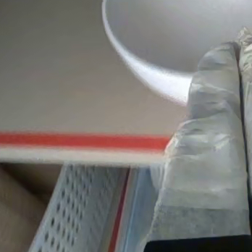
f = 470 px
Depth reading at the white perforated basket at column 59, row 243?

Its depth is about 55.8 cm.

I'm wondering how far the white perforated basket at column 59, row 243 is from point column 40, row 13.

roughly 30.6 cm

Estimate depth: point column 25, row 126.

Looks like 28.7 cm.

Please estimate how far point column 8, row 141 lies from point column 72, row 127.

roughly 3.9 cm

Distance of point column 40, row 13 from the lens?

It's roughly 33.8 cm from the lens.

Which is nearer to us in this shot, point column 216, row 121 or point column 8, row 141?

The closer one is point column 216, row 121.

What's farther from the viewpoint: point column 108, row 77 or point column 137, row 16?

Looks like point column 108, row 77.

